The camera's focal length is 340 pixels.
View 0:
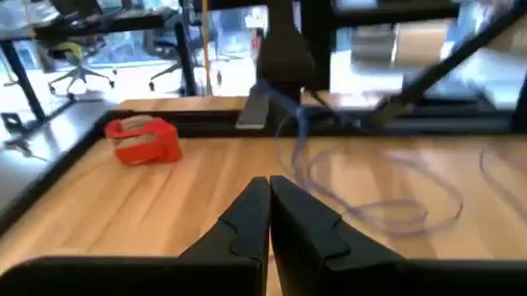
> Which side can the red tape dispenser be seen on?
left
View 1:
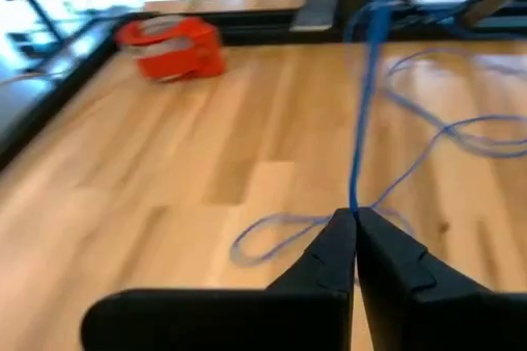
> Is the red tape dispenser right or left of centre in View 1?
left
